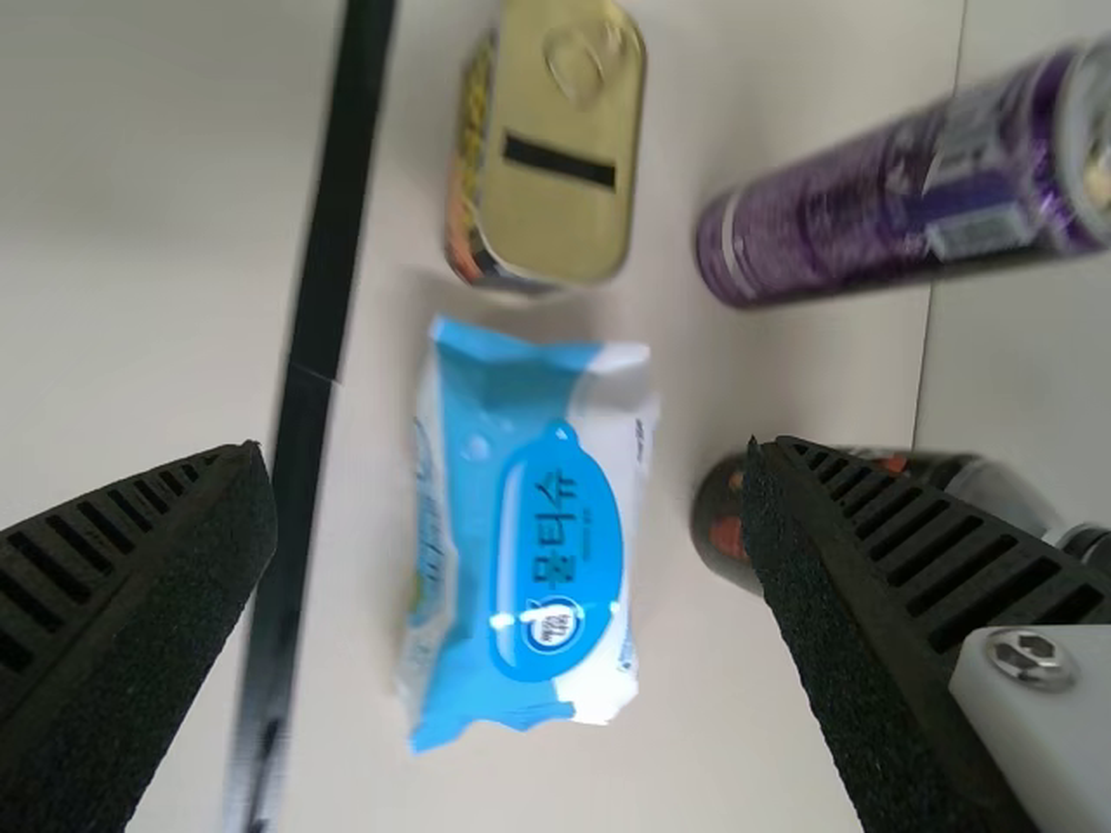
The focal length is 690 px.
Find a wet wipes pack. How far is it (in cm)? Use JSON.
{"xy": [528, 538], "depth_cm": 21.5}
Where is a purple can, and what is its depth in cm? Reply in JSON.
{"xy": [901, 184], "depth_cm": 20.9}
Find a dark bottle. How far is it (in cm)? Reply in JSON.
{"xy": [723, 521], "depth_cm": 28.4}
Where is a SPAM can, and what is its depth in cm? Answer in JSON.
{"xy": [558, 150], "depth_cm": 22.9}
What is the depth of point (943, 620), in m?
0.071
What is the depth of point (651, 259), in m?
0.300
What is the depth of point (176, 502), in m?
0.092
